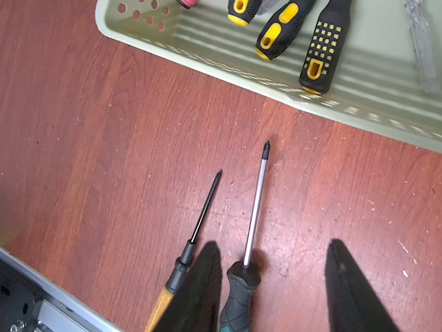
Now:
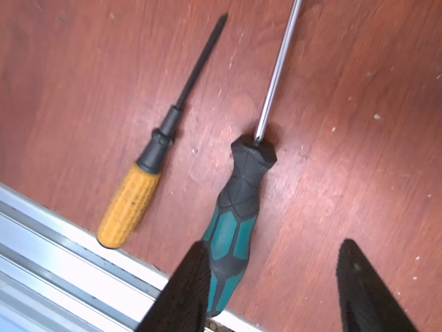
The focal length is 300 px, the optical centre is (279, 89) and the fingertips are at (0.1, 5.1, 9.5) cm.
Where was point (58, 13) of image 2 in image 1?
[116, 175]
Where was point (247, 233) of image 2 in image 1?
out of view
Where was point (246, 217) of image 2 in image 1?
[239, 331]
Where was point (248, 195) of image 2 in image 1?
[240, 312]
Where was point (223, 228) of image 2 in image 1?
out of view
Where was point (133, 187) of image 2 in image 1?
[163, 306]
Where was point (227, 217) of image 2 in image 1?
[225, 331]
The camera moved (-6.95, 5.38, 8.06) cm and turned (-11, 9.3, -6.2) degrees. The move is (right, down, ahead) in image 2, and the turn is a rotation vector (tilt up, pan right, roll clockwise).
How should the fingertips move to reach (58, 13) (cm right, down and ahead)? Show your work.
Same point in image 1: (116, 175)
Lens distortion: small, but non-square pixels can throw off triangulation
Estimated depth ≈ 20.6 cm
Right of the camera ≈ -15.1 cm
Down from the camera ≈ -4.9 cm
From the fingertips = (right, down, depth) - fingertips = (-15.1, -4.9, 20.6) - (0.1, 5.1, 9.5) = (-15.2, -10.0, 11.1) cm
Between the fingers? no
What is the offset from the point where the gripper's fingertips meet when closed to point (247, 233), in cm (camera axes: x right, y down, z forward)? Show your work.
Same point in image 1: out of view, so can't triangulate
Estimated depth ≈ 17.9 cm
Right of the camera ≈ -1.9 cm
Down from the camera ≈ 8.0 cm
From the fingertips = (right, down, depth) - fingertips = (-1.9, 8.0, 17.9) - (0.1, 5.1, 9.5) = (-2.0, 2.9, 8.4) cm
Between the fingers? no
